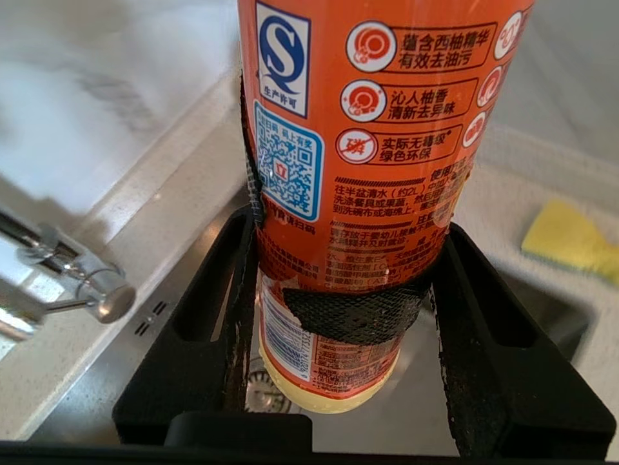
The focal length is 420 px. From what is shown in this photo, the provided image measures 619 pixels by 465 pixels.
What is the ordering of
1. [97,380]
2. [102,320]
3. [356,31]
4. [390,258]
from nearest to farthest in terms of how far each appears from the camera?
[356,31] < [390,258] < [102,320] < [97,380]

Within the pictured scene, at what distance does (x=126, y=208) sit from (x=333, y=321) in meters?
0.47

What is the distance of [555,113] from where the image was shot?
1.262ft

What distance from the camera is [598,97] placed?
1.146ft

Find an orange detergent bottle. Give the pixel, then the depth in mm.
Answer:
(366,162), 82 mm

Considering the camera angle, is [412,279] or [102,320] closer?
[412,279]

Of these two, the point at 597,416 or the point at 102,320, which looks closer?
the point at 597,416

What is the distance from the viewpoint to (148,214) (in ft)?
1.73

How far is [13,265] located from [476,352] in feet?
1.62

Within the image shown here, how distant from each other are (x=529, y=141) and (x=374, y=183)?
40.2 centimetres

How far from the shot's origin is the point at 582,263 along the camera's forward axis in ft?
1.25

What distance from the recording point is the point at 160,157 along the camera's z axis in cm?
52.8

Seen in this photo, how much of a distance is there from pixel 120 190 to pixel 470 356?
19.45 inches

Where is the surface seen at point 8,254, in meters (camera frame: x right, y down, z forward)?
(-0.313, 0.023, 0.424)

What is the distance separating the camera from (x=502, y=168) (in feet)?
1.49

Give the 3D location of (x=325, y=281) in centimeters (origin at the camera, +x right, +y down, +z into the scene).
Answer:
(0.4, 1.2, 10.7)

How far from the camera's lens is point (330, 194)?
0.293 ft

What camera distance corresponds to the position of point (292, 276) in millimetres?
111
